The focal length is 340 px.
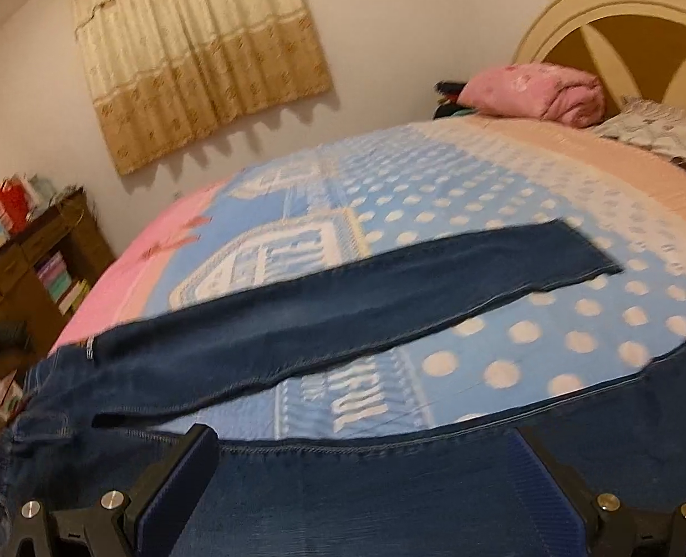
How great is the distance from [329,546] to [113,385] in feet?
1.142

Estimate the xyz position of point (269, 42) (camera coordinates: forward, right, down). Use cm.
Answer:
(171.1, -46.8, -149.4)

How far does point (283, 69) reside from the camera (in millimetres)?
1823

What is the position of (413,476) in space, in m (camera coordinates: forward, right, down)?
(0.202, 0.049, 0.135)

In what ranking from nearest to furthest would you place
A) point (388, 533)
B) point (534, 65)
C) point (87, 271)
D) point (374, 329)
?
point (388, 533) → point (374, 329) → point (534, 65) → point (87, 271)

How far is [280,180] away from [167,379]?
0.779m

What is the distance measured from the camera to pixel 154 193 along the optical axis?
6.908 feet

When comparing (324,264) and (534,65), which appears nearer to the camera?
(324,264)

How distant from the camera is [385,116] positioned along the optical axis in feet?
6.969

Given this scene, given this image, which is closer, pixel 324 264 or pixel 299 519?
pixel 299 519

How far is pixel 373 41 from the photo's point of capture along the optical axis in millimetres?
1835

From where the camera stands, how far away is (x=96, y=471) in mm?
233

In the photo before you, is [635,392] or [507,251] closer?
[635,392]

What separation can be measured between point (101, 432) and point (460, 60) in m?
2.616

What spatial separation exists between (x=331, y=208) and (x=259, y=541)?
0.606 meters

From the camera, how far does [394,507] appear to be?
0.187 m

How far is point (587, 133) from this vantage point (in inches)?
32.90

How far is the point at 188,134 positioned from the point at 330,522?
228.2cm

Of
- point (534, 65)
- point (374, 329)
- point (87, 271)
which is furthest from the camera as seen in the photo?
point (87, 271)

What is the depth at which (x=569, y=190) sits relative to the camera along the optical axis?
0.542m

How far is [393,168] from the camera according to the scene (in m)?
0.839

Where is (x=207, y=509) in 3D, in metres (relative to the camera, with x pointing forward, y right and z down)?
(0.207, -0.111, 0.177)

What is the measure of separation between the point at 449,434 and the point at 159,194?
2.463m
